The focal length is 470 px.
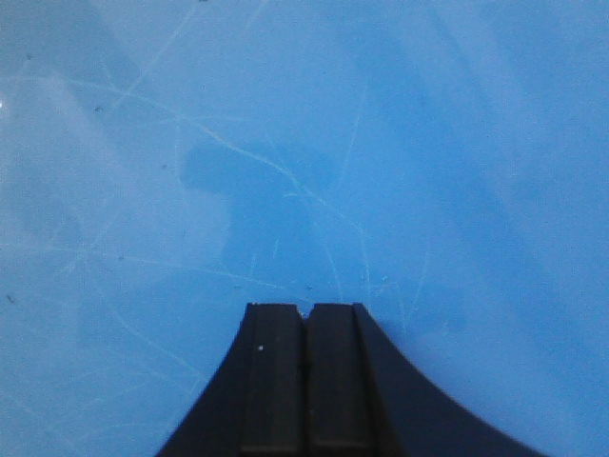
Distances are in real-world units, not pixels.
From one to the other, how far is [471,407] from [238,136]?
0.10 metres

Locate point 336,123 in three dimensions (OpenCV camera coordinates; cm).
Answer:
(0.9, -2.4, 12.7)

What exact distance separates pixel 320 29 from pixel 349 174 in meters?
0.04

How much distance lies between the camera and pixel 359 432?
7.7 centimetres

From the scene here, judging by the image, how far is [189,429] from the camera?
7.2cm

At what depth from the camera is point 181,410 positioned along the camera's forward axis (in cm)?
12.9

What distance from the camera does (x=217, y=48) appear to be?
0.12 m

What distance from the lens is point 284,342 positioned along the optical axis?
0.10 m

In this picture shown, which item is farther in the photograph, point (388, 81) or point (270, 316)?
point (388, 81)

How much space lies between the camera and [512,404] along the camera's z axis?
133mm

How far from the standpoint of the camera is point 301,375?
0.291 feet

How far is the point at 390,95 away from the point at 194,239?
2.59 inches

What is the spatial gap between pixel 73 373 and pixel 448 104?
0.13m

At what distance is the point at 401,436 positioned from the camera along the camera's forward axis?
65 millimetres

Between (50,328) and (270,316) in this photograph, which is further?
(50,328)

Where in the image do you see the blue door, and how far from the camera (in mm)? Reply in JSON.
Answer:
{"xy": [285, 172], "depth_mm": 127}

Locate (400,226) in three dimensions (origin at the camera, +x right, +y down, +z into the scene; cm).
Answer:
(2.7, 0.4, 12.9)
